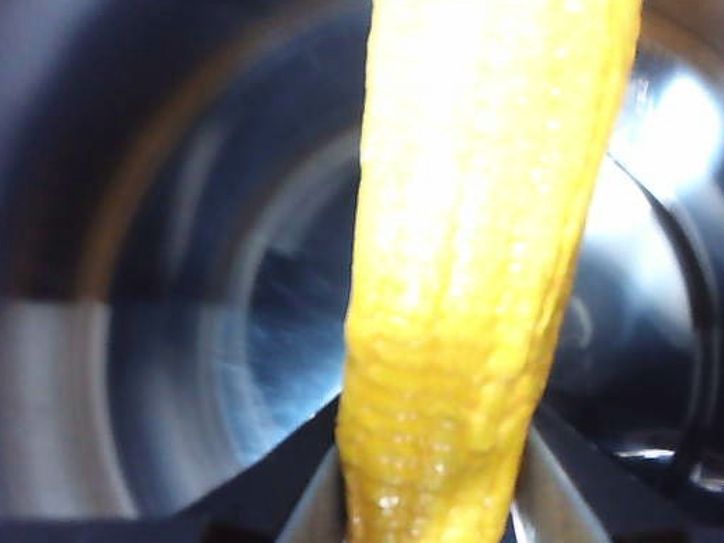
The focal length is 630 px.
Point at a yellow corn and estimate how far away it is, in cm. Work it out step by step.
Position in the image: (486, 244)
Opposite edges: (353, 267), (570, 285)
Size in the image = sqrt((570 - 353)^2 + (285 - 267)^2) = 218 px
True size: about 3.7 cm
Depth = focal length * true size / size in the image = 630 * 3.7 / 218 = 10.7 cm
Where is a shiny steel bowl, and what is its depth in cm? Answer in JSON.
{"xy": [191, 313], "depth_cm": 18.3}
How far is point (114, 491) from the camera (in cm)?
17.2
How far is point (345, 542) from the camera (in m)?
0.122
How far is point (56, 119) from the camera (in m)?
0.146
